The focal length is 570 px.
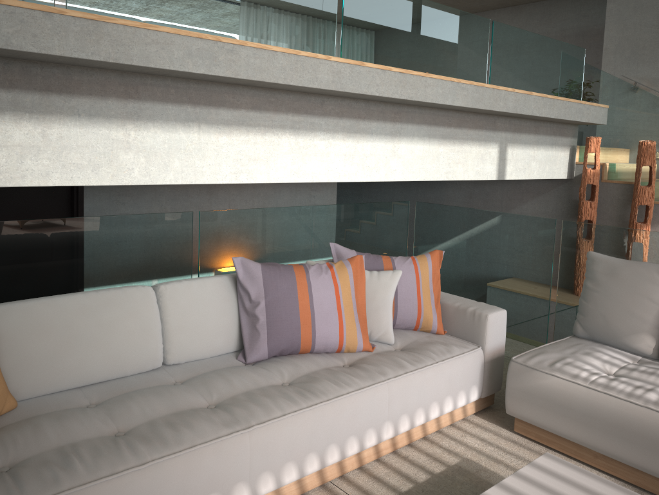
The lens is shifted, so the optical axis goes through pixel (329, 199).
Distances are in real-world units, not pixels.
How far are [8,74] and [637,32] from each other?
693 centimetres

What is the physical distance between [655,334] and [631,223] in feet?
9.24

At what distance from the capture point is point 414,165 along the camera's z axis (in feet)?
14.4

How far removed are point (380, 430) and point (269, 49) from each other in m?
1.99

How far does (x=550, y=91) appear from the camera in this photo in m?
5.45

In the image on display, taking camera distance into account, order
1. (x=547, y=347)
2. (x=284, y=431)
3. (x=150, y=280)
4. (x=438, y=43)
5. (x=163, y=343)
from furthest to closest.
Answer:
(x=438, y=43) → (x=150, y=280) → (x=547, y=347) → (x=163, y=343) → (x=284, y=431)

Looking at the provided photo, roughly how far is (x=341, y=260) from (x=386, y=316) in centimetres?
39

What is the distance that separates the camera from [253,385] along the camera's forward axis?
2.46 m

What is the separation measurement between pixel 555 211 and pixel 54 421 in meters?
5.52

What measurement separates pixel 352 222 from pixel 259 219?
925mm

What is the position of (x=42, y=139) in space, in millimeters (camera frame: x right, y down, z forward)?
(-1335, -280, 2648)

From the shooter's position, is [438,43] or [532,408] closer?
[532,408]

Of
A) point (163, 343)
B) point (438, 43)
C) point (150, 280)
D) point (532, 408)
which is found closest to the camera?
point (163, 343)

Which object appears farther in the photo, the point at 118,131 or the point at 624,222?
the point at 624,222

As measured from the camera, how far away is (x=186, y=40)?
276cm

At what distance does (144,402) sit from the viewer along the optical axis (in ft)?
7.33

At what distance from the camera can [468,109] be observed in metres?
4.46

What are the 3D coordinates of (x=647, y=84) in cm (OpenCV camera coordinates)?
(382, -138, 684)

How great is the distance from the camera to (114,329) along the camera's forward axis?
2469 millimetres

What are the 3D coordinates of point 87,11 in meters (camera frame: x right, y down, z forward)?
(-1.13, -0.87, 2.64)

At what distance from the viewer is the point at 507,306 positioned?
14.7 feet

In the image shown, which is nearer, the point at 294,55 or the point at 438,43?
the point at 294,55

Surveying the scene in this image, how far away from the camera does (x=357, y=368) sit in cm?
270
